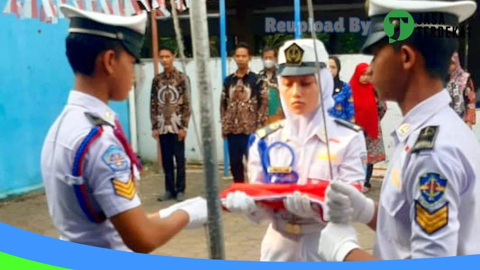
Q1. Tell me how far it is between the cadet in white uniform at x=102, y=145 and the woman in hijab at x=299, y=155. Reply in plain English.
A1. Just about 0.83 m.

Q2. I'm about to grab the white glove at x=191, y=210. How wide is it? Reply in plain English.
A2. roughly 0.10 m

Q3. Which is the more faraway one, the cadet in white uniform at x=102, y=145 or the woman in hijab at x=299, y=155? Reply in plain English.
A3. The farther one is the woman in hijab.

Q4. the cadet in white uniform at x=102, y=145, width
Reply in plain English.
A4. Somewhere near 0.52 m.

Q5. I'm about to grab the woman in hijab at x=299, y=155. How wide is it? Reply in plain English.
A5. Probably around 0.40 m.

